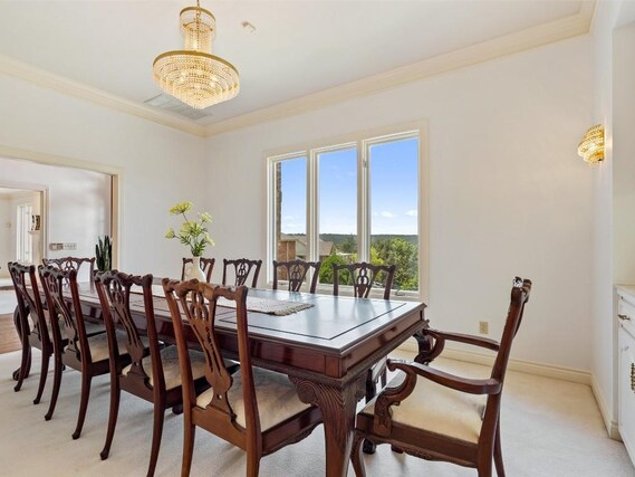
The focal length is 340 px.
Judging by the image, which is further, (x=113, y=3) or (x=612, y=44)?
(x=113, y=3)

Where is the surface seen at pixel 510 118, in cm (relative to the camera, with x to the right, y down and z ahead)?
(173, -107, 312)

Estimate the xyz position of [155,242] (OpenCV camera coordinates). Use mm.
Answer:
(-2260, 61, 4650)

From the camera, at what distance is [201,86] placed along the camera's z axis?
231cm

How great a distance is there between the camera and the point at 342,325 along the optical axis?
1.65 meters

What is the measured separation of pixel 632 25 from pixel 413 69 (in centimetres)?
177

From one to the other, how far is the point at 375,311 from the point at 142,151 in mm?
4013

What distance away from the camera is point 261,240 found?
4.67m

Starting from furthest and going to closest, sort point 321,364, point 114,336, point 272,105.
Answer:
point 272,105, point 114,336, point 321,364

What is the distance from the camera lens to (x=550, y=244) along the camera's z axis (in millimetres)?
2962

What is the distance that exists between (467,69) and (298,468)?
356cm

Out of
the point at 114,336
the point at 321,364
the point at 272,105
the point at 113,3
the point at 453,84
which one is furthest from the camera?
the point at 272,105

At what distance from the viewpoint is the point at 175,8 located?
2.60 m

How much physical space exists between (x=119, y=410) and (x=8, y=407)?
2.68 feet

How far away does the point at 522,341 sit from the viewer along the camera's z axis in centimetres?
306

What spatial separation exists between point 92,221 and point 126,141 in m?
3.12

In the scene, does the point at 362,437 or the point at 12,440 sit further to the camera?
the point at 12,440

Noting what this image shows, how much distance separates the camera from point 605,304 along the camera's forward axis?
229 cm

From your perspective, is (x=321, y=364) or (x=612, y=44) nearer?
(x=321, y=364)

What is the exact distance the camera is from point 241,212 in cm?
488

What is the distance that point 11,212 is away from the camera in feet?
31.4

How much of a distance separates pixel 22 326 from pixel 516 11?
466 centimetres

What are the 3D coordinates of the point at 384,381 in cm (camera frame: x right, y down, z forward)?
(48, 102, 245)
